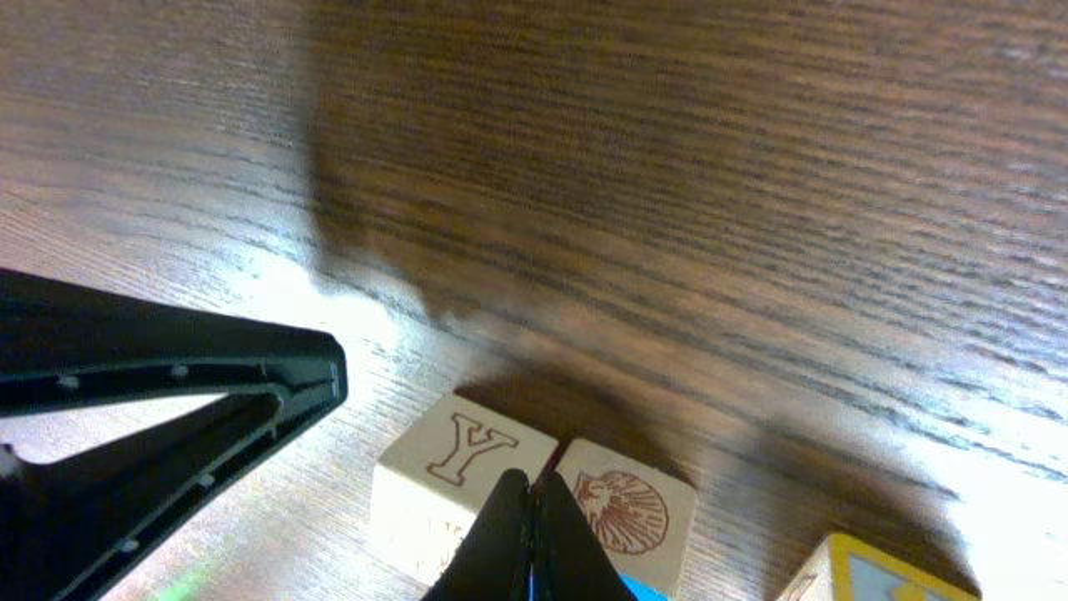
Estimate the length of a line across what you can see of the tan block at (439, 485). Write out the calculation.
Actual size ≈ 4.0 cm
Edges: (378, 548), (505, 418)
Size in the image = √((505 − 378)² + (548 − 418)²) = 182 px
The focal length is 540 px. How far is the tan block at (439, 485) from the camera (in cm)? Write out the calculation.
Depth = focal length × actual size / size in the image = 540 × 4.0 / 182 = 11.9 cm
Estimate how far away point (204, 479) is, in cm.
10.5
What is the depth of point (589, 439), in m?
0.124
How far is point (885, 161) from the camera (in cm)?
8.4
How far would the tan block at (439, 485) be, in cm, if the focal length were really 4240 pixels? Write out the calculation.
Depth = focal length × actual size / size in the image = 4240 × 4.0 / 182 = 93.2 cm
